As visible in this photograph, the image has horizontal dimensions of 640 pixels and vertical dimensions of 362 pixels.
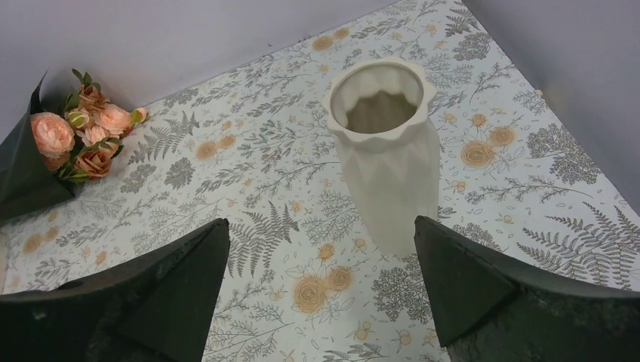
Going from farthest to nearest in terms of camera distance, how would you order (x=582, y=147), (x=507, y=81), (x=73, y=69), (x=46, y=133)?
1. (x=73, y=69)
2. (x=46, y=133)
3. (x=507, y=81)
4. (x=582, y=147)

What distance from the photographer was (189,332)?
104 mm

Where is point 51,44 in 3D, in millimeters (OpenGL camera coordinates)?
(-464, 239, -551)

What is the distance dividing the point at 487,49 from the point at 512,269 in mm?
516

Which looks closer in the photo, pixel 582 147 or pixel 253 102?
pixel 582 147

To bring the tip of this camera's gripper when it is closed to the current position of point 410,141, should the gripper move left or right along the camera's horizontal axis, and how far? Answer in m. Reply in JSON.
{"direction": "right", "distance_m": 0.055}

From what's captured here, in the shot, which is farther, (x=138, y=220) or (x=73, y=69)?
(x=73, y=69)

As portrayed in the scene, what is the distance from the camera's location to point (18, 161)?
519mm

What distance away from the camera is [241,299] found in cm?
42.2

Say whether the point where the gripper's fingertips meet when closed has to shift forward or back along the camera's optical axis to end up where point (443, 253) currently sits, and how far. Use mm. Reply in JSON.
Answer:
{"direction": "back", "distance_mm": 35}

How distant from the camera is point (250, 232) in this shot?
18.28 inches

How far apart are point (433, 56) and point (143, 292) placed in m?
0.546

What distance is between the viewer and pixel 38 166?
52.4 cm

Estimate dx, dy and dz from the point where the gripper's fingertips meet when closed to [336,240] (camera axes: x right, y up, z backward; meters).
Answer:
(0.018, -0.054, -0.275)

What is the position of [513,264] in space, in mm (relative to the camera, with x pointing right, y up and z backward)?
(53, -22, -90)

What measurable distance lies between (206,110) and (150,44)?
15.0cm

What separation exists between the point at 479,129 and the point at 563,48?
13.4cm

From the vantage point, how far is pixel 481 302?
8.6 cm

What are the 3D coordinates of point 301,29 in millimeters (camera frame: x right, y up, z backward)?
(-42, 301, -627)

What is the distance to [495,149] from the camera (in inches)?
16.56

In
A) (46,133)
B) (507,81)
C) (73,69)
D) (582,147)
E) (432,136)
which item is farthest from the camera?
(73,69)

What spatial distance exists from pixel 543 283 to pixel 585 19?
423 millimetres

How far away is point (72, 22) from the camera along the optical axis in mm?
529

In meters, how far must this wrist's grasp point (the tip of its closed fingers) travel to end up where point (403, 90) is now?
0.128

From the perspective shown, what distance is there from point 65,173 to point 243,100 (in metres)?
0.332

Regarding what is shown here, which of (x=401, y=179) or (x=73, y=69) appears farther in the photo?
(x=73, y=69)

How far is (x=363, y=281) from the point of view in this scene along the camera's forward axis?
1.281 feet
